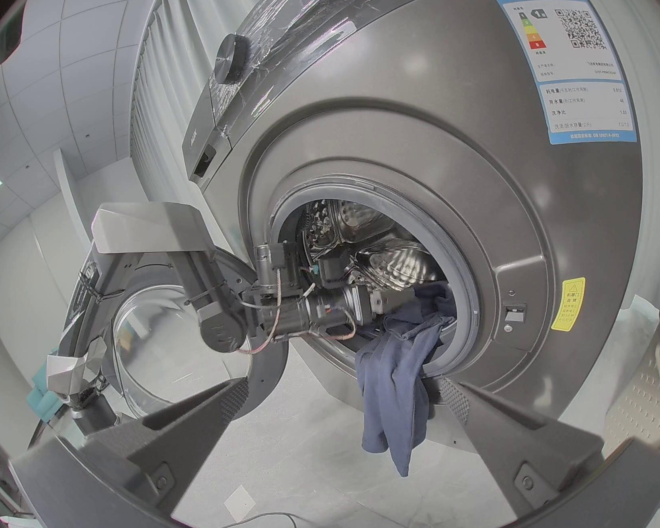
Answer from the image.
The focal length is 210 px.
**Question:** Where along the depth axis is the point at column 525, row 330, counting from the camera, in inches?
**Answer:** about 5.5 in

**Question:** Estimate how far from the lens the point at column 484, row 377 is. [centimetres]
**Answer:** about 19.6 cm

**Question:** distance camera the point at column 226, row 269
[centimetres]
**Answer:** about 35.5 cm

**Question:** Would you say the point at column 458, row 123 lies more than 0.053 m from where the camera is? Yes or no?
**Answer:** yes

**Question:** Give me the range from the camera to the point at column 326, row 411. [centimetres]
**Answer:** about 59.4 cm

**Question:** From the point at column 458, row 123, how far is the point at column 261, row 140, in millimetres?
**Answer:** about 200 mm

